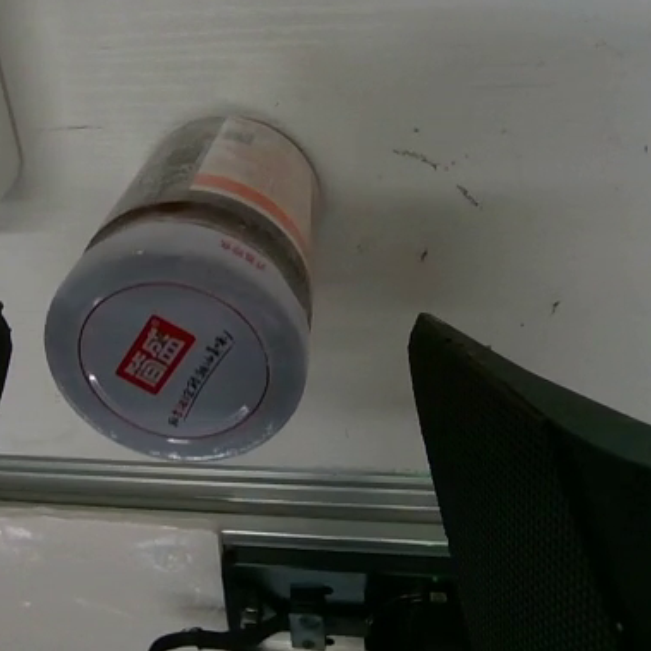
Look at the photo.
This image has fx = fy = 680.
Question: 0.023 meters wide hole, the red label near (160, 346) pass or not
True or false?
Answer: True.

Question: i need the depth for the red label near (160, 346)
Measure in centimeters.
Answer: 14.9 centimeters.

